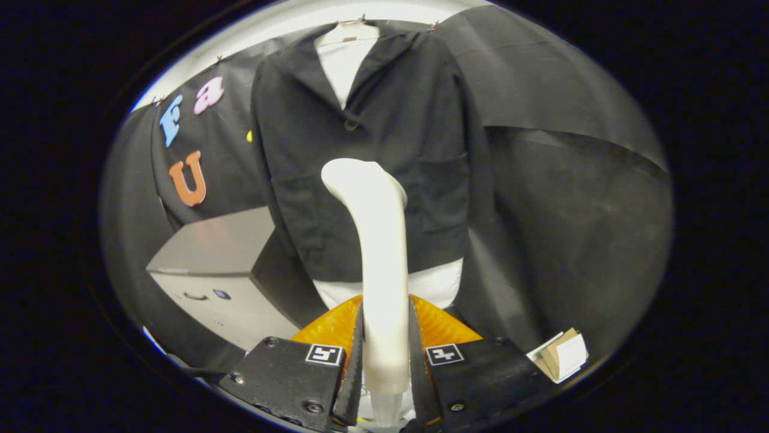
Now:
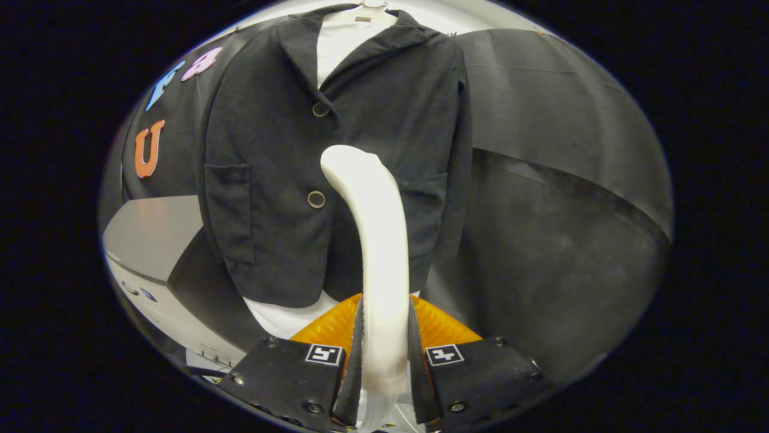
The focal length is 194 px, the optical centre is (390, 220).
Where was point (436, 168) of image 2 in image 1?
[456, 149]
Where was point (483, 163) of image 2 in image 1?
[505, 137]
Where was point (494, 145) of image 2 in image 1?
[509, 119]
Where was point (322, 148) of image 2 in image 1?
[362, 152]
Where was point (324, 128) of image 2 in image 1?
[358, 138]
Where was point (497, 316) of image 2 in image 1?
[546, 283]
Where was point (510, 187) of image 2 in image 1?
[533, 156]
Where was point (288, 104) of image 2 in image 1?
[324, 124]
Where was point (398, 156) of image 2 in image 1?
[419, 147]
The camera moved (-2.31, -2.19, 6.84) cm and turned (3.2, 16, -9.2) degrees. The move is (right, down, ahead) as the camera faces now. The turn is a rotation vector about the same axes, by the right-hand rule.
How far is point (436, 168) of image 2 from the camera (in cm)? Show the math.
In image 1: (456, 149)
Lens distortion: too large to triangulate
Depth by eye ≈ 26.0 cm
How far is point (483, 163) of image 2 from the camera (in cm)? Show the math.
In image 1: (505, 137)
Lens distortion: too large to triangulate
Depth by eye ≈ 51.5 cm
